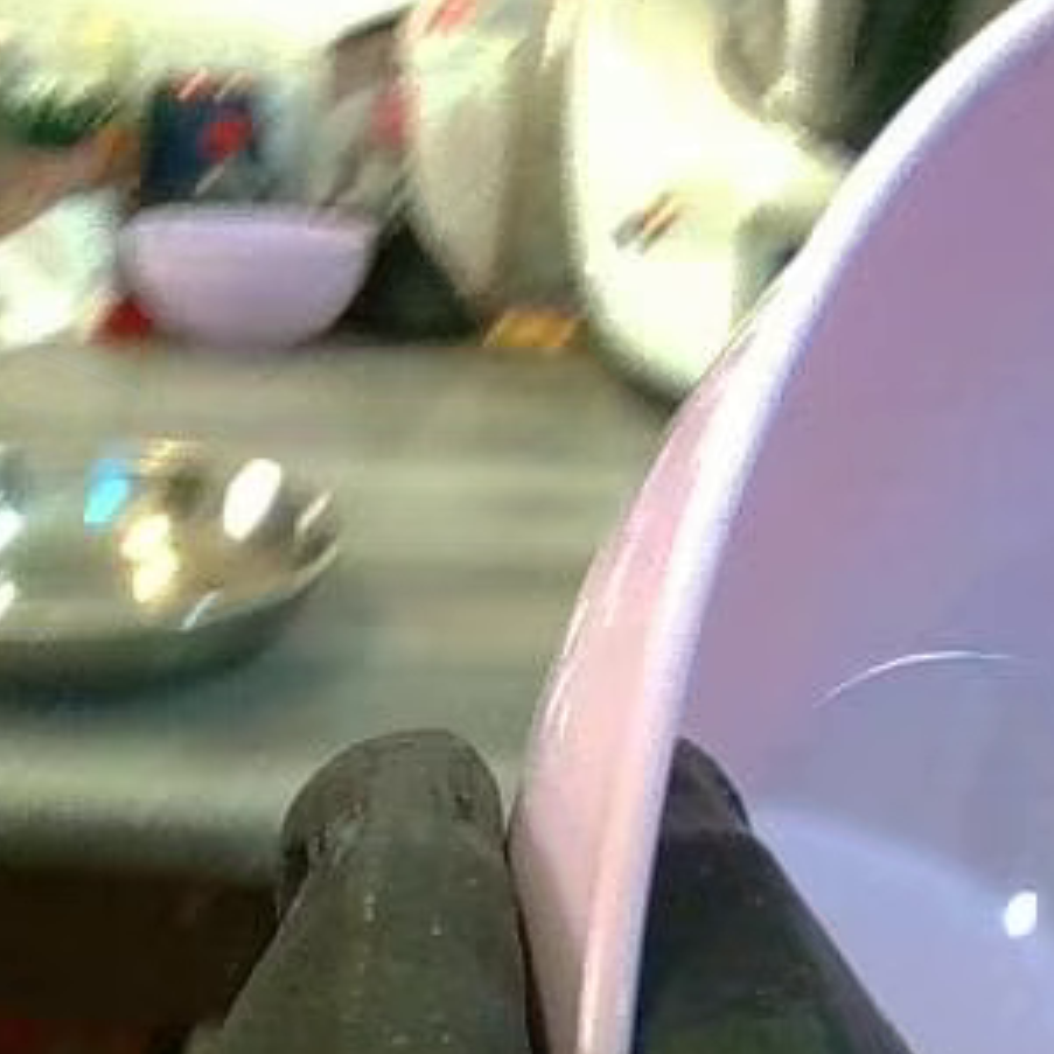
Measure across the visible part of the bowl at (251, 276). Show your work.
Actual size: about 13.3 cm
Opposite edges: (127, 276), (362, 276)
Size in pixels = 362 - 127 = 235 px
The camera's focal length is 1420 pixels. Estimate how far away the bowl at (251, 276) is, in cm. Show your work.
Depth = focal length * actual size / size in pixels = 1420 * 13.3 / 235 = 80.4 cm
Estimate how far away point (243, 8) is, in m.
0.914
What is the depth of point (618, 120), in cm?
70.1
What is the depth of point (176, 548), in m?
0.447
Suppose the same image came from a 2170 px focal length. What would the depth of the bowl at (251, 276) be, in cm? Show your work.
Depth = focal length * actual size / size in pixels = 2170 * 13.3 / 235 = 122.8 cm
